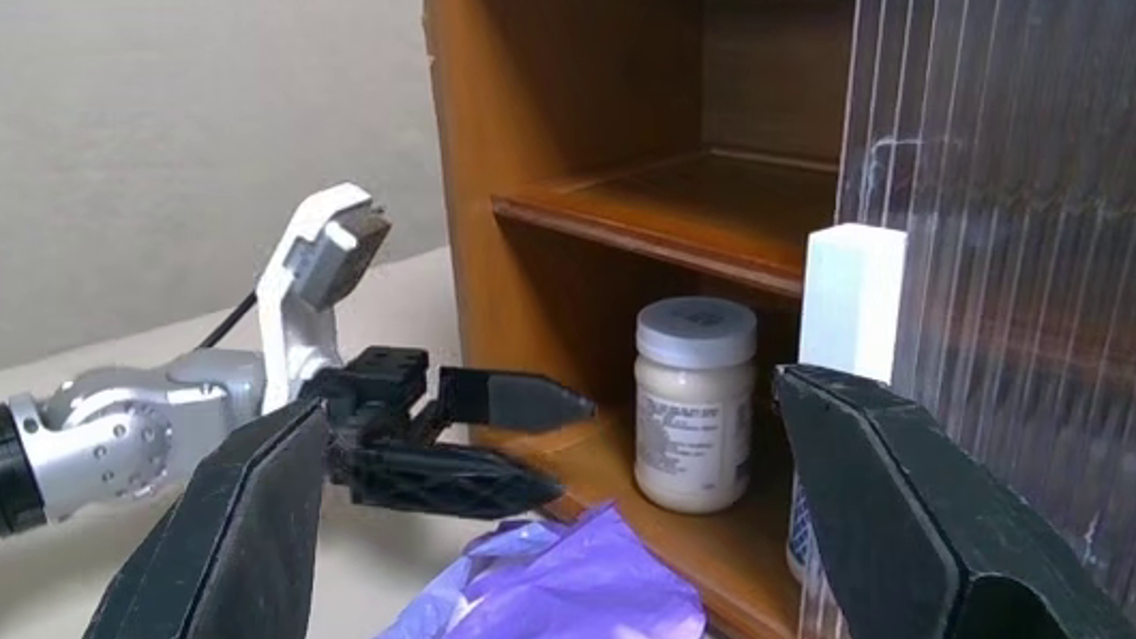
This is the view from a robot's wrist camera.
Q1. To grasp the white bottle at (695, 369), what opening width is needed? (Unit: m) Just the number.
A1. 0.054

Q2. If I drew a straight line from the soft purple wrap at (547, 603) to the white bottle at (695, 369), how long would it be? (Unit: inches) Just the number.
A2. 6.3

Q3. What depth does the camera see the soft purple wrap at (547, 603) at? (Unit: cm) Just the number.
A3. 28.1

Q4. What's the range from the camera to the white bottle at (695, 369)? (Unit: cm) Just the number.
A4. 39.4

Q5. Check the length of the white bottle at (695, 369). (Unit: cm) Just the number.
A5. 10.6

